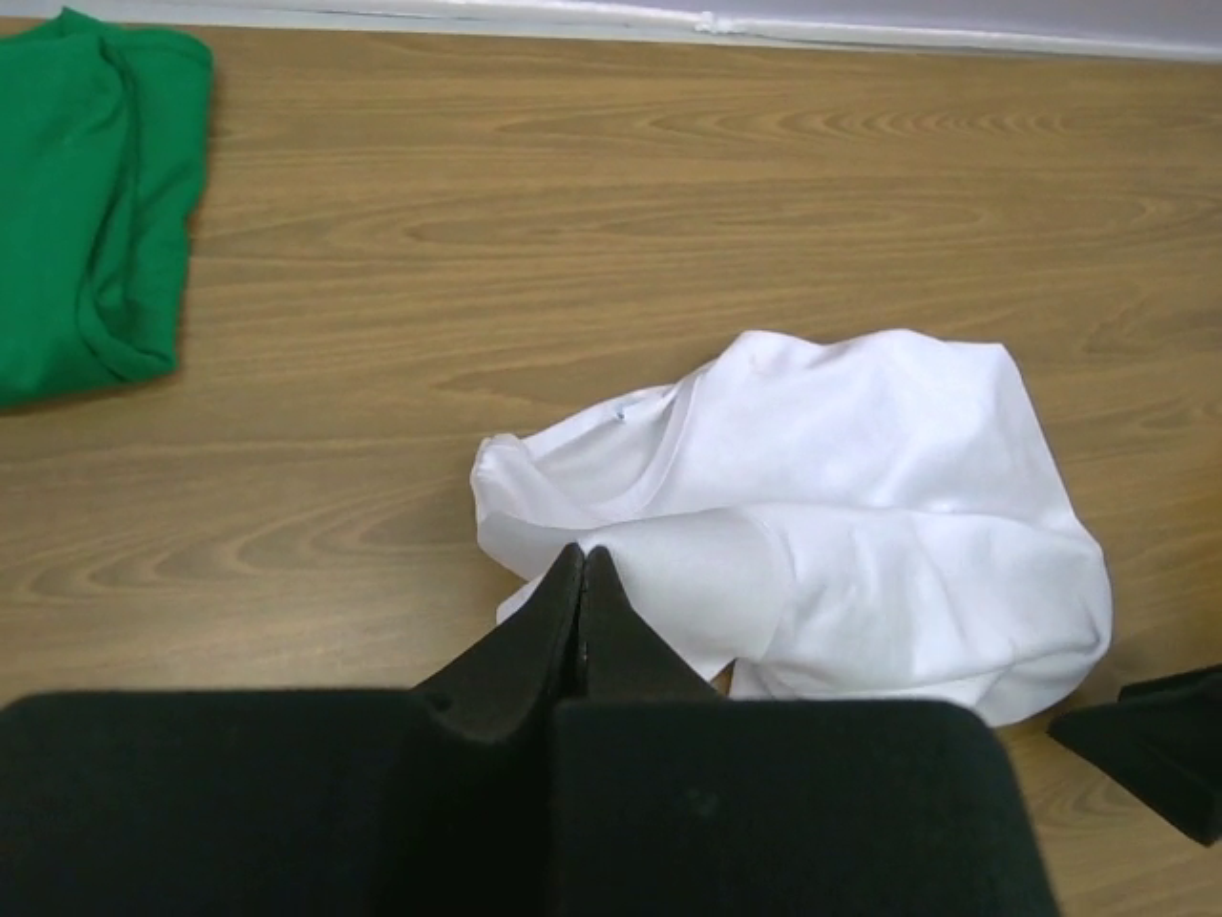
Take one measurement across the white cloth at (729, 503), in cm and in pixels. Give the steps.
Physical span ≈ 32.0 cm
Edge pixels: (472, 477), (1096, 542)
Apparent span = √((1096 - 472)² + (542 - 477)²) = 627 px
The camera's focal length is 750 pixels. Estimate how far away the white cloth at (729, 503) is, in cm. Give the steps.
Distance = focal length × physical span / apparent span = 750 × 32.0 / 627 = 38.3 cm
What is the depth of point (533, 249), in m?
0.434
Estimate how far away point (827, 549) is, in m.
0.354
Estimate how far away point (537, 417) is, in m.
0.407
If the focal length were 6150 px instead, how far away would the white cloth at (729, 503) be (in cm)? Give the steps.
Distance = focal length × physical span / apparent span = 6150 × 32.0 / 627 = 313.9 cm
